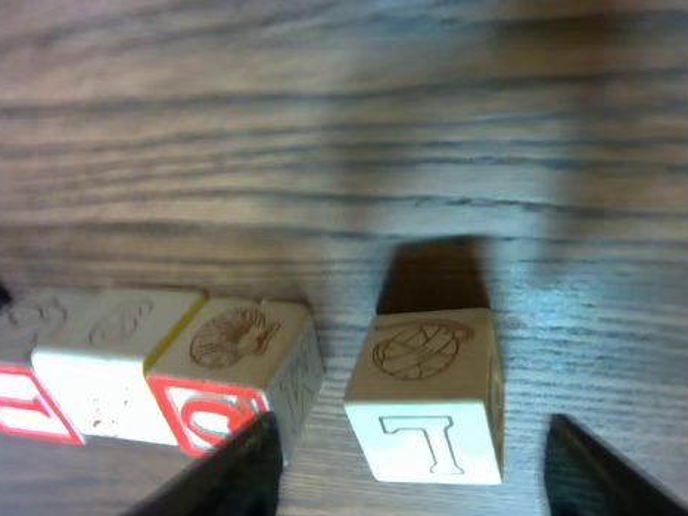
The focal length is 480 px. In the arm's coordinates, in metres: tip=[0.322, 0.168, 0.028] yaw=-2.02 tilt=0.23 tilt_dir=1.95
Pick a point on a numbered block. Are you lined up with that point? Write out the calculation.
Numbered block: at (423, 400)
Where the gripper would land: (413, 420)
Error right in the picture ≈ 0.002 m
Error up in the picture ≈ 0.005 m
Picture right, in the arm's axes = (cos(yaw), sin(yaw)) = (cos(-2.02), sin(-2.02)) = (-0.434, -0.901)
Picture up, in the arm's axes = (-sin(yaw), cos(yaw)) = (0.901, -0.434)
Move = error right × picture right + error up × picture up = 0.002 × (-0.434, -0.901) + 0.005 × (0.901, -0.434) = (0.004, -0.004) m
Target = tip + move = (0.322, 0.168) + (0.004, -0.004) = (0.326, 0.164) m
Length of the move = √(0.004² + (-0.004)²) = 0.006 m
Lined up (within 0.02 m)? 0.006 < 0.02, so yes
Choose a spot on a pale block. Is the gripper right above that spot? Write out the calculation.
Pale block: at (93, 361)
Where the gripper would land: (413, 420)
Error right in the picture ≈ -0.076 m
Error up in the picture ≈ 0.001 m
Picture right, in the arm's axes = (cos(yaw), sin(yaw)) = (cos(-2.02), sin(-2.02)) = (-0.434, -0.901)
Picture up, in the arm's axes = (-sin(yaw), cos(yaw)) = (0.901, -0.434)
Move = error right × picture right + error up × picture up = -0.076 × (-0.434, -0.901) + 0.001 × (0.901, -0.434) = (0.034, 0.068) m
Target = tip + move = (0.322, 0.168) + (0.034, 0.068) = (0.356, 0.236) m
Length of the move = √(0.034² + 0.068²) = 0.076 m
Lined up (within 0.02 m)? 0.076 ≥ 0.02, so no
